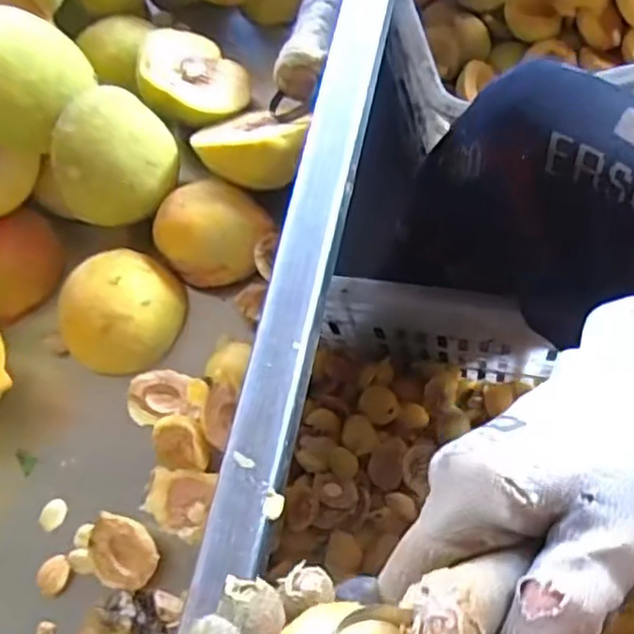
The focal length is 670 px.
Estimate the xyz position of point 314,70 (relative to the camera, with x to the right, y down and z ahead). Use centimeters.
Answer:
(0.2, -12.2, 34.9)

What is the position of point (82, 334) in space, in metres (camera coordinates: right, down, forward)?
(-0.105, 0.009, 0.336)

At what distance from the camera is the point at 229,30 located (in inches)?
17.36

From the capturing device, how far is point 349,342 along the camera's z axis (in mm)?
570

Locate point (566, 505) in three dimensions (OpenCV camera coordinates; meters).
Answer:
(0.074, 0.056, 0.187)

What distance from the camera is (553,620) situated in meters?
0.170

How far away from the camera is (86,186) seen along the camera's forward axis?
1.111 ft

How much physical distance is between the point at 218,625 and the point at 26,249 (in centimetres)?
25.4

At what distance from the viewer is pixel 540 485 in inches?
7.46

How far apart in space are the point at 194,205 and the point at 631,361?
21.6 cm

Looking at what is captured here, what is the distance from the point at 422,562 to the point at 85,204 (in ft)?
0.795

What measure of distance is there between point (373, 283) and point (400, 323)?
46 mm

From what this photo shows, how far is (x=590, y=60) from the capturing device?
2.192 ft

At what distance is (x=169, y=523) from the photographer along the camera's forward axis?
30.1cm

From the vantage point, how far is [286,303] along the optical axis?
0.291 meters

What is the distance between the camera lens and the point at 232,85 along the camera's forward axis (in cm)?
38.5

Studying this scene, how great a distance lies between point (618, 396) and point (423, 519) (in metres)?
0.079
